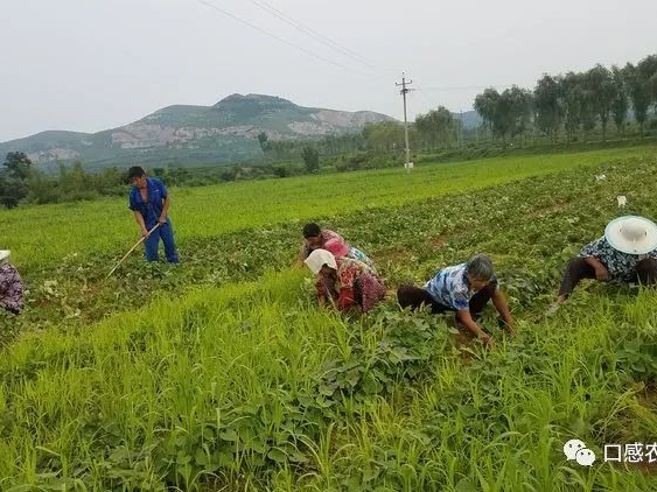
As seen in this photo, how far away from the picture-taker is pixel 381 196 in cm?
2234

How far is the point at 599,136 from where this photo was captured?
63.3 metres

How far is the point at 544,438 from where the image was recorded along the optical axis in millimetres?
2784

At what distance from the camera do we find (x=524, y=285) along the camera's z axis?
589 cm

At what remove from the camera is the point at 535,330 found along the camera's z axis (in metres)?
4.39

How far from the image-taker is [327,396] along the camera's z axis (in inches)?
145

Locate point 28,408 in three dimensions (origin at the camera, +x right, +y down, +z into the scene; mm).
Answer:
(-2094, 1137, 3640)

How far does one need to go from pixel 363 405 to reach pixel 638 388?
1.71 metres

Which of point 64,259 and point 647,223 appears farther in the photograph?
point 64,259

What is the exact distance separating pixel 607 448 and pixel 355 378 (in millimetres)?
1563

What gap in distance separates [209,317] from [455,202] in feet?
43.1

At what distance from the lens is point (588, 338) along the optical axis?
402 centimetres

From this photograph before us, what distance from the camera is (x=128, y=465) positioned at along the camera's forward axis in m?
2.92

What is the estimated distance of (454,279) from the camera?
4.86m

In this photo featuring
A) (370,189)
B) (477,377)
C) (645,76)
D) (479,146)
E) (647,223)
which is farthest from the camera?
(479,146)

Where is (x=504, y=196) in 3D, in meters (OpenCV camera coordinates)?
(5.65, -1.60, 17.64)

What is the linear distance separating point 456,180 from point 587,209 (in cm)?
1688

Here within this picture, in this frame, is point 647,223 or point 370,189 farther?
point 370,189

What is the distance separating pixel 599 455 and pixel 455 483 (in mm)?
755

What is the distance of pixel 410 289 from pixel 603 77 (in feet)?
235

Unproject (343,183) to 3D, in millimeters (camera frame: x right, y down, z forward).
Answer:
(936, -3958, 34169)

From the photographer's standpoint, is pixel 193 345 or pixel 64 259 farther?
pixel 64 259

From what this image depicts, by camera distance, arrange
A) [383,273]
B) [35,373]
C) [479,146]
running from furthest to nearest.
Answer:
[479,146] → [383,273] → [35,373]
